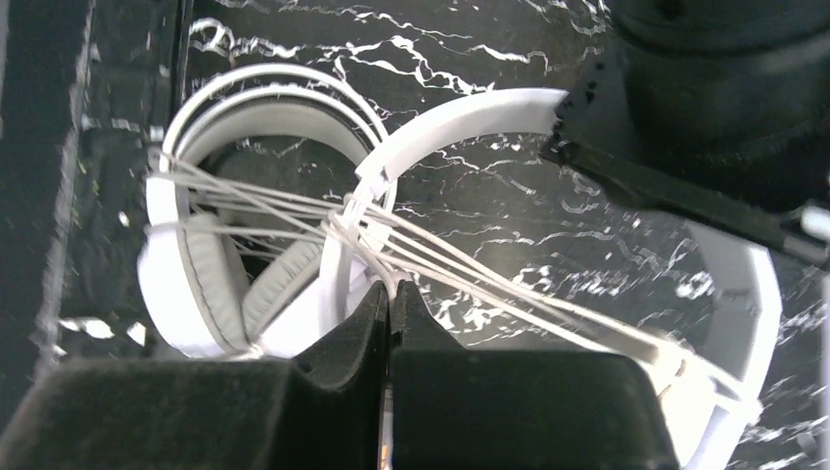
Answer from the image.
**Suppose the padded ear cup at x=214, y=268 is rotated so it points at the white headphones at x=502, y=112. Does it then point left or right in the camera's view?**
right

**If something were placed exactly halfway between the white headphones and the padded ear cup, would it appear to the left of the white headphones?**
yes

